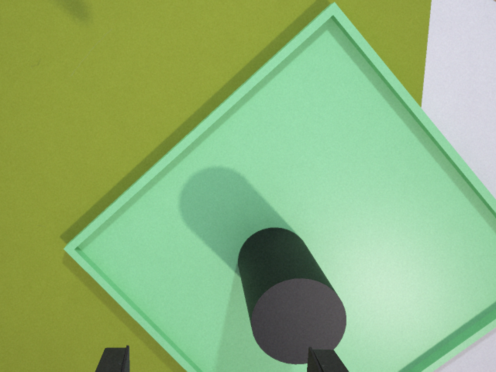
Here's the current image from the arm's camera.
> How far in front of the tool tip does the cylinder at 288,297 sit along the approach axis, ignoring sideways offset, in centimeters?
Still 11.7 centimeters.
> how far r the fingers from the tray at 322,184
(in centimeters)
Estimated at 22.1 centimeters.
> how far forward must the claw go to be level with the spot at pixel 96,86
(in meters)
Still 0.214 meters.
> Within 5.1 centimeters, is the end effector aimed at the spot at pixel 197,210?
Yes.
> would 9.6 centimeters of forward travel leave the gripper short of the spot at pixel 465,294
Yes.
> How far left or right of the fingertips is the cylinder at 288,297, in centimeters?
Probably 4.6 centimeters to the right.
